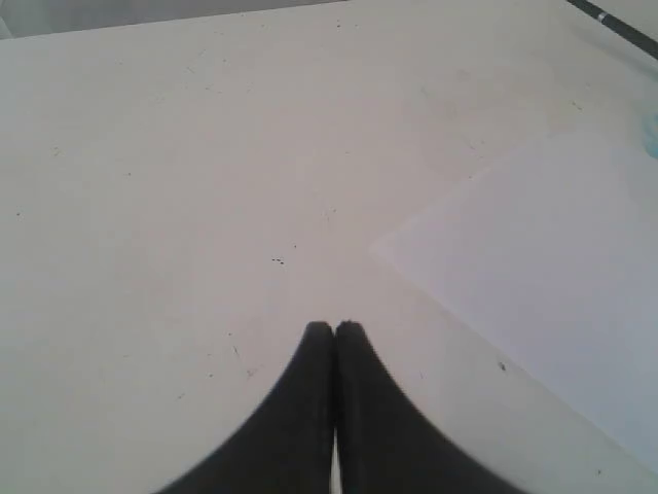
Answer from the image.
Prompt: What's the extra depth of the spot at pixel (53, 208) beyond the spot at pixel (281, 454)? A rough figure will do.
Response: About 189mm.

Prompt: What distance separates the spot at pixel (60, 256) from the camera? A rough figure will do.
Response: About 237mm.

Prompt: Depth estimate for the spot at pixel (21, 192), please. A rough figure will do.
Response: About 257mm.

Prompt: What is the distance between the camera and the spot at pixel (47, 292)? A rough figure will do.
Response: About 224mm.

